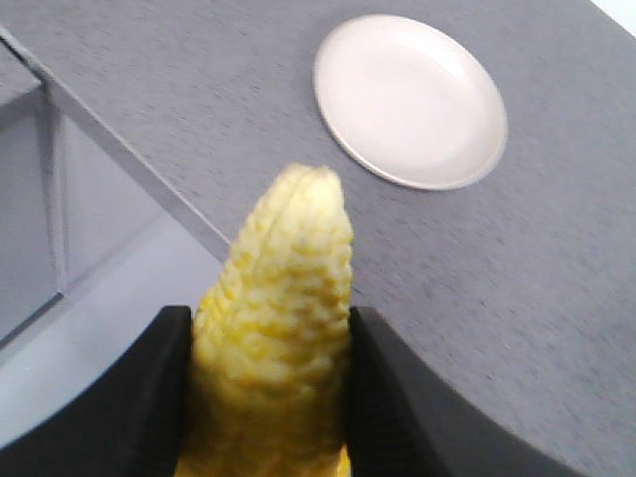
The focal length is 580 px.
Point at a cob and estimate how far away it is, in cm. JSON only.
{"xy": [264, 437], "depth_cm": 10.3}
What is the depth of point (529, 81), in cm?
63.5
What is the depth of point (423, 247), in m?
0.518
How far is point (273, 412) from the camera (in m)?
0.102
